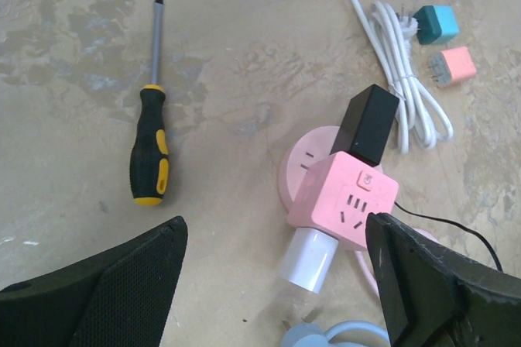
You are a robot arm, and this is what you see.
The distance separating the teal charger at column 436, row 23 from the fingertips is 358 millimetres.
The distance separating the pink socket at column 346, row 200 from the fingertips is 104 millimetres.
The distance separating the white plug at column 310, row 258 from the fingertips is 104 millimetres.
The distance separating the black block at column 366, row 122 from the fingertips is 158 millimetres.
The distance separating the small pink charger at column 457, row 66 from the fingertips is 342 millimetres.
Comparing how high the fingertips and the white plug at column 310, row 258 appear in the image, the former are higher.
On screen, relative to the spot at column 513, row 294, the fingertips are higher.
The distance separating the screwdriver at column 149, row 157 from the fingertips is 159 millimetres.
